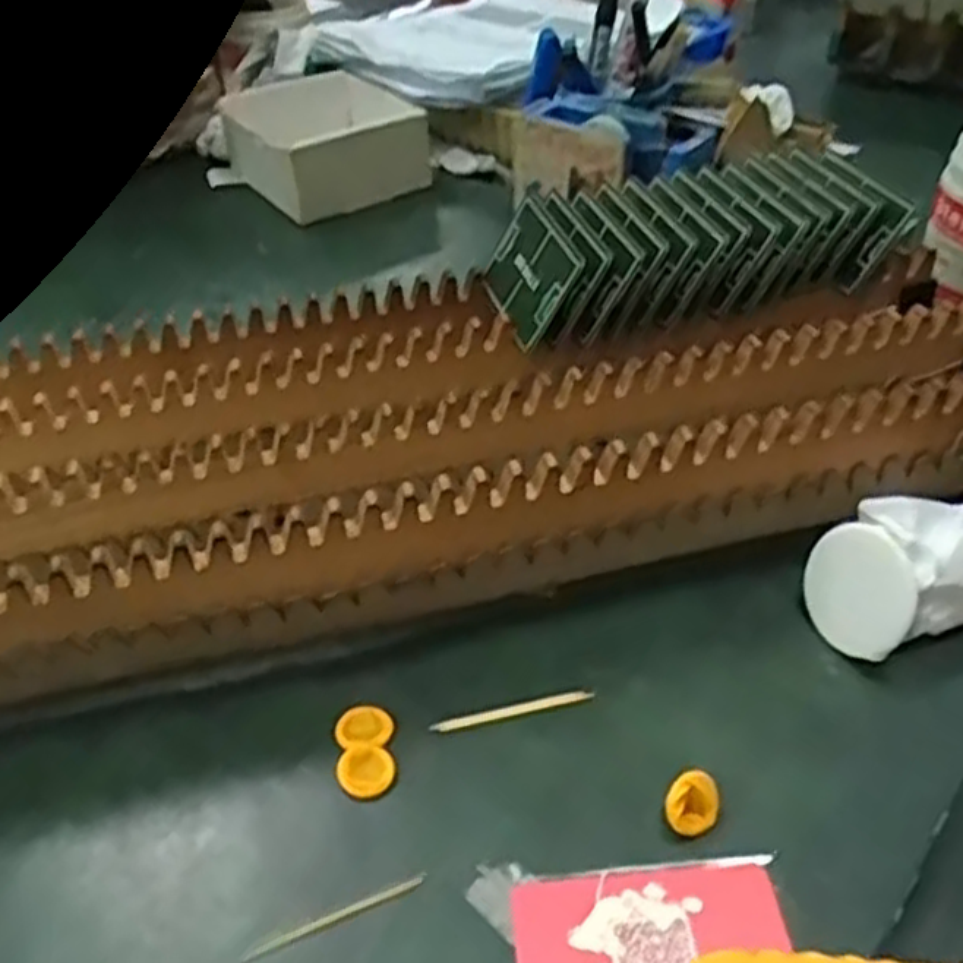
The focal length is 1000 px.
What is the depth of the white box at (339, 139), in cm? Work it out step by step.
Edge pixels: (227, 148), (430, 148)
Physical size ≈ 15.8 cm
Size in the image = 430 - 227 = 203 px
Depth = focal length × physical size / size in the image = 1000 × 15.8 / 203 = 77.8 cm
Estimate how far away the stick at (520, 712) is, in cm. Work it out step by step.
Edge pixels: (430, 731), (594, 692)
Physical size ≈ 6.6 cm
Size in the image = √((594 - 430)² + (731 - 692)²) = 169 px
Depth = focal length × physical size / size in the image = 1000 × 6.6 / 169 = 39.1 cm
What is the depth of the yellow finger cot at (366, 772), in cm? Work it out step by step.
Edge pixels: (335, 771), (397, 771)
Physical size ≈ 2.3 cm
Size in the image = 397 - 335 = 62 px
Depth = focal length × physical size / size in the image = 1000 × 2.3 / 62 = 37.1 cm
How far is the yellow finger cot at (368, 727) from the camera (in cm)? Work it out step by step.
Edge pixels: (334, 727), (395, 727)
Physical size ≈ 2.3 cm
Size in the image = 395 - 334 = 61 px
Depth = focal length × physical size / size in the image = 1000 × 2.3 / 61 = 37.7 cm
